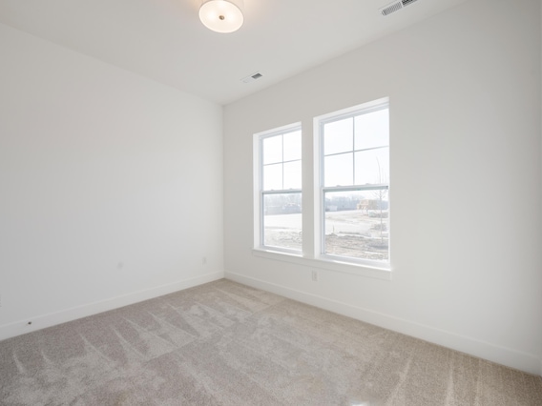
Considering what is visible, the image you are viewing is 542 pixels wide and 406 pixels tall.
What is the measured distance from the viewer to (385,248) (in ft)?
9.23

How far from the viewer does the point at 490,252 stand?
7.09 feet

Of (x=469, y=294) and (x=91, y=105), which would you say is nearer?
(x=469, y=294)

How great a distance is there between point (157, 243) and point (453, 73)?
12.5 feet

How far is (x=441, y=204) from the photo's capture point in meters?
2.39

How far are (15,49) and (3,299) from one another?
245cm

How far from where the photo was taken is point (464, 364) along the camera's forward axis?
2.10m

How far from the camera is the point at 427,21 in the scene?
2448 mm

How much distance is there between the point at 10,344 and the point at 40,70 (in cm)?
271

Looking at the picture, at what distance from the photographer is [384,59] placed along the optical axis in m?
2.71

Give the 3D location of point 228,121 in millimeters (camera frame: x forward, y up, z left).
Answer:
(4350, 1386, 730)

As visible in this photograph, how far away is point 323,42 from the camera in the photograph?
2762 mm

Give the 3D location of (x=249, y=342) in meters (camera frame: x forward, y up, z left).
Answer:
(2.37, -1.29, 0.20)

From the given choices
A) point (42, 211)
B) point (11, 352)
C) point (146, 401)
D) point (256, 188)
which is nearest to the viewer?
point (146, 401)

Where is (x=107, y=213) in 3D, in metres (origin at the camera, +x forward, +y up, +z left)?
(3.08, -0.13, 2.01)

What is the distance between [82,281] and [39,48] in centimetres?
254

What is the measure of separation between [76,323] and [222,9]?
3.38 metres

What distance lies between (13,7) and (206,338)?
11.3ft

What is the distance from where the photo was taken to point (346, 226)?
3122 mm

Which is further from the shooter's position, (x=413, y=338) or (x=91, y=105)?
(x=91, y=105)

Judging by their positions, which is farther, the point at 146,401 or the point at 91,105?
the point at 91,105

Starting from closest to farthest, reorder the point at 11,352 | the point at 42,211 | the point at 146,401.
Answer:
the point at 146,401, the point at 11,352, the point at 42,211

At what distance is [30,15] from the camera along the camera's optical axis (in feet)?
7.47
